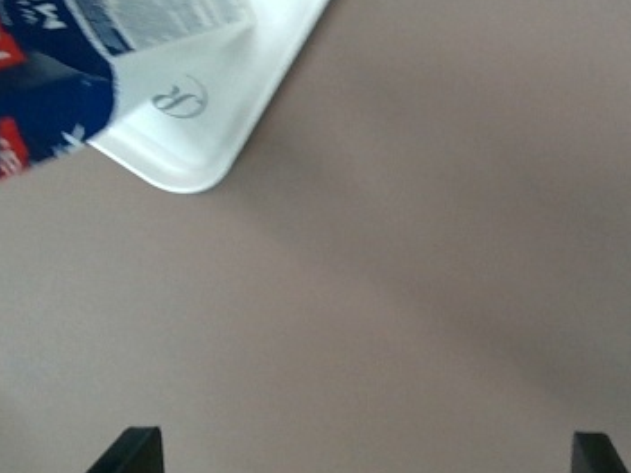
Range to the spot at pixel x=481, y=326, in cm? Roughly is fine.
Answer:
~39 cm
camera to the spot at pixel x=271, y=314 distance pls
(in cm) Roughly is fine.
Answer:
~43 cm
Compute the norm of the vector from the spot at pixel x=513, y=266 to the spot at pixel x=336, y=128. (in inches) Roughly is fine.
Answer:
~5 in
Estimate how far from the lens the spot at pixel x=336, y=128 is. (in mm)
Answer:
~364 mm
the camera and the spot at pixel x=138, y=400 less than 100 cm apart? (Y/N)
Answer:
Y
